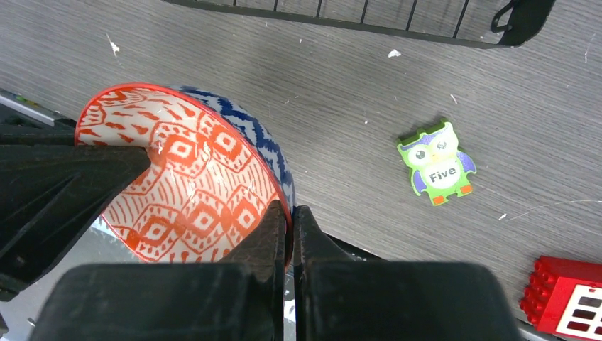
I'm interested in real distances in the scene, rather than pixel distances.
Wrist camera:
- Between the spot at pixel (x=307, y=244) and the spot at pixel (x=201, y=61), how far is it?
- approximately 26.6 cm
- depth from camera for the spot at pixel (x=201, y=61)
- approximately 30.2 cm
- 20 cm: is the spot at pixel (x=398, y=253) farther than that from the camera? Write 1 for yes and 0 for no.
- 1
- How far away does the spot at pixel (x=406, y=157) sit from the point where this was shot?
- approximately 27.3 cm
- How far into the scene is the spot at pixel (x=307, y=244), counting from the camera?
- approximately 9.2 cm
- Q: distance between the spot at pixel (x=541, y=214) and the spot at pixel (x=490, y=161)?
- approximately 7.1 cm
